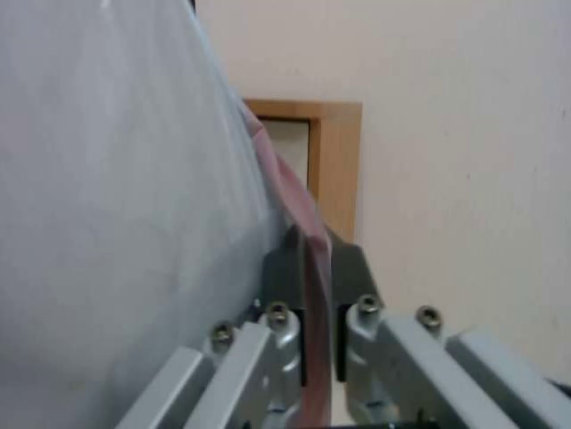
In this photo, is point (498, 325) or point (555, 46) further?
point (498, 325)

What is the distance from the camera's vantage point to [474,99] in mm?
544

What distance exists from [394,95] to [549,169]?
0.297 metres

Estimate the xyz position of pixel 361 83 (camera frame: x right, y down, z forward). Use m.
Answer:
(0.160, -0.211, 0.608)

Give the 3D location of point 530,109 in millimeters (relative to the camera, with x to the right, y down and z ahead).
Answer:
(443, -146, 518)

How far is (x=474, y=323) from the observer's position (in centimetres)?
63.3

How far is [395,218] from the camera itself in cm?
64.6

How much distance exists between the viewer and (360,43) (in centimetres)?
59.3

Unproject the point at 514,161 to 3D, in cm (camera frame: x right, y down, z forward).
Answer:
(43.4, -8.0, 54.3)

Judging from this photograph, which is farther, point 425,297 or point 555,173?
point 425,297

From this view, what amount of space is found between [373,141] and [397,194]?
10.2 centimetres

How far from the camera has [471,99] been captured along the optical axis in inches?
21.49

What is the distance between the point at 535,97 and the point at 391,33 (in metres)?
0.269

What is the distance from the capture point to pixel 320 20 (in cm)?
60.9

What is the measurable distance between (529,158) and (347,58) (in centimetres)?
37.2

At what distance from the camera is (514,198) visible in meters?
0.556

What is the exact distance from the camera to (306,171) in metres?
0.320

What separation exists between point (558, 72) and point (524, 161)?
118 mm

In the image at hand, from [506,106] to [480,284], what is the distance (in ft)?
0.896

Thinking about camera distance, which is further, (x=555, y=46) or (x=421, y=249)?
(x=421, y=249)

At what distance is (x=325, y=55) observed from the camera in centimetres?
62.2
